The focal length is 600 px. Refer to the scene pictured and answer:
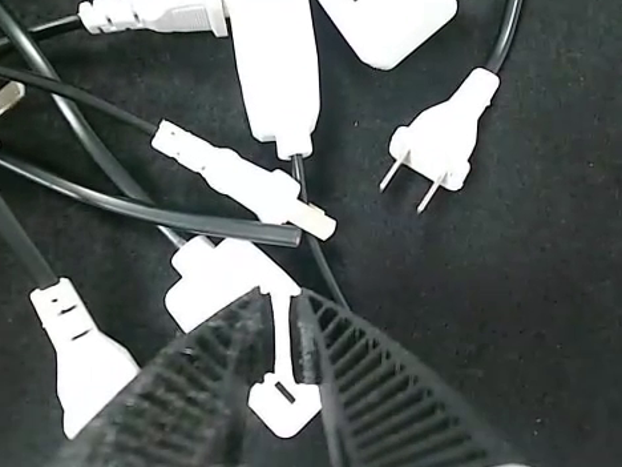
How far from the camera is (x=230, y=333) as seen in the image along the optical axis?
0.380 feet

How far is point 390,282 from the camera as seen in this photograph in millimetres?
181

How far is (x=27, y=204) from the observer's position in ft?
0.569

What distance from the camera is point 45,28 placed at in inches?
6.88

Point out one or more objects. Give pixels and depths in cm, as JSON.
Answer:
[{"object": "plug", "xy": [279, 409], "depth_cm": 15.6}]

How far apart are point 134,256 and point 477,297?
0.102 meters

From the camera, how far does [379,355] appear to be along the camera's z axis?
110 millimetres

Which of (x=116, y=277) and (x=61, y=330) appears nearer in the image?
(x=61, y=330)

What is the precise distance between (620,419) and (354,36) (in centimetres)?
13.9

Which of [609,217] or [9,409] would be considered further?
[609,217]

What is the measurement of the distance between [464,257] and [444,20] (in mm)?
70

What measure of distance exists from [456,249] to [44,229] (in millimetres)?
120

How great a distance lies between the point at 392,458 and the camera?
0.087m

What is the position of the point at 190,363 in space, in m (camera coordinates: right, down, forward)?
(-0.021, 0.023, 0.106)

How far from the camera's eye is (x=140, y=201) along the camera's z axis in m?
0.166

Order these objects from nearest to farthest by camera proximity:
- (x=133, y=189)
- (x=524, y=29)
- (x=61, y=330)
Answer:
(x=61, y=330)
(x=133, y=189)
(x=524, y=29)

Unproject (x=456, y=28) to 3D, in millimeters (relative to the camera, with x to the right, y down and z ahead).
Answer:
(46, -65, 191)

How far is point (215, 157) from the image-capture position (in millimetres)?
159
